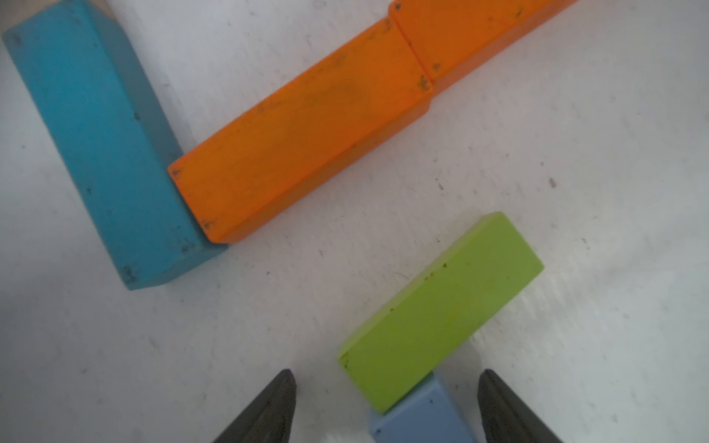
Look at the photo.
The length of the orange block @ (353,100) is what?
88 mm
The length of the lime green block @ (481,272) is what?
72 mm
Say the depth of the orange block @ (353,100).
83 mm
